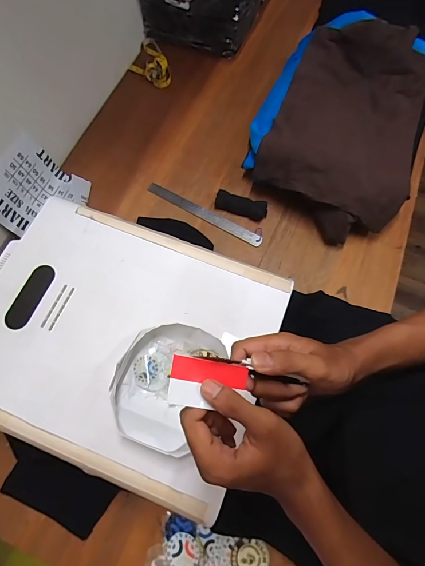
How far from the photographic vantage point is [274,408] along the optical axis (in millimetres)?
336

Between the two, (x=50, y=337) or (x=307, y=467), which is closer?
(x=307, y=467)

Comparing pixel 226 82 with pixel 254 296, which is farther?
pixel 226 82

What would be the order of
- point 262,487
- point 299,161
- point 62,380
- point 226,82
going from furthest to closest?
point 226,82 > point 299,161 > point 62,380 > point 262,487

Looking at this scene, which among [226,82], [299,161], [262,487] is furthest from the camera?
[226,82]

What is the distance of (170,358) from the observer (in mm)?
542

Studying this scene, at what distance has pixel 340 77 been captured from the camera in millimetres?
884

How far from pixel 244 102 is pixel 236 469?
40.45 inches

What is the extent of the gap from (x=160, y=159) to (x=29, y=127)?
458 millimetres

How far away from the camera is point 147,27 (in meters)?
1.02

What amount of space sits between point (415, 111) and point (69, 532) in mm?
1201

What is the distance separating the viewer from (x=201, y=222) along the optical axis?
0.82 m

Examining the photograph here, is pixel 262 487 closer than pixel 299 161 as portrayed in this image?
Yes

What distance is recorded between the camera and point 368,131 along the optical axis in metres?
0.82

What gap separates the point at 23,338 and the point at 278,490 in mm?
472

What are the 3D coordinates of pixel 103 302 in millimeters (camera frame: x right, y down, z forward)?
(-190, 34, 585)

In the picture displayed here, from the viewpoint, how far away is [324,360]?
0.31 m

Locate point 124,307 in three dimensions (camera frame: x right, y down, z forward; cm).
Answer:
(-15.3, 4.3, 58.1)

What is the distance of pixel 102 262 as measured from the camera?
60.6cm

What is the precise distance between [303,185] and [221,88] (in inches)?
18.14

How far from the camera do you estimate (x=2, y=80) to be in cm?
93.4

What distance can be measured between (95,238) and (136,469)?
0.40 meters

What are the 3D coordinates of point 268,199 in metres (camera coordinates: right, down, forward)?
(0.138, -0.204, 0.822)
